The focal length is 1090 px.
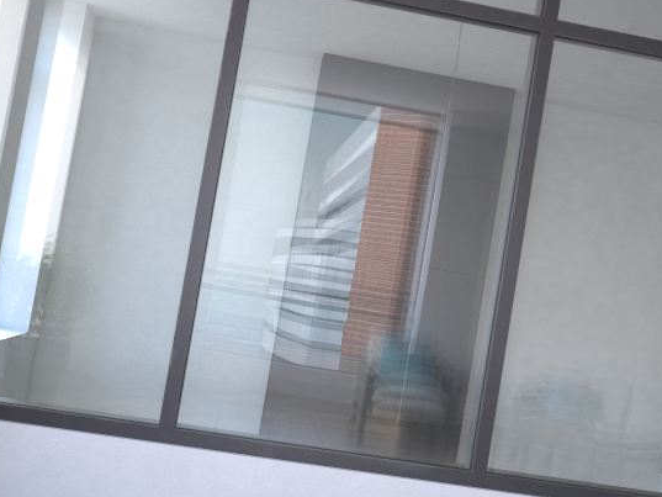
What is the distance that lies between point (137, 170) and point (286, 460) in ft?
4.14

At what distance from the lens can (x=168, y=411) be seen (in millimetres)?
4238

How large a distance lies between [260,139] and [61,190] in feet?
2.58

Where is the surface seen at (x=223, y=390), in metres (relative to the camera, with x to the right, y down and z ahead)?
(-0.41, 0.55, 4.28)

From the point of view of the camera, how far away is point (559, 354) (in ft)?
14.4

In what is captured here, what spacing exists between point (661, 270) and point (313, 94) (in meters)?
1.59

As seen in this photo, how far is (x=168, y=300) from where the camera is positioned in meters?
4.27

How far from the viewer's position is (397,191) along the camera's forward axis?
4.35 m

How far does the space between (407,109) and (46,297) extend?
62.2 inches

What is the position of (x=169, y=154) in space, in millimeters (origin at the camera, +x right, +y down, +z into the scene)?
(-624, -364, 4292)

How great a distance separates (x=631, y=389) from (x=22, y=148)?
259 cm

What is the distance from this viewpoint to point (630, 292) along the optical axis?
441 cm

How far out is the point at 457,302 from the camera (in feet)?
14.3

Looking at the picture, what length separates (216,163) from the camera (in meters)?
4.28

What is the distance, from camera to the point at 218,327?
14.1ft

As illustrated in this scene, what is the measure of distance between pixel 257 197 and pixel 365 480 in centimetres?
118

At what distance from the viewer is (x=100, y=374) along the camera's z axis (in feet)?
13.9

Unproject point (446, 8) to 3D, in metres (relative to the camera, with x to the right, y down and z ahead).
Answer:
(0.47, -0.96, 4.36)
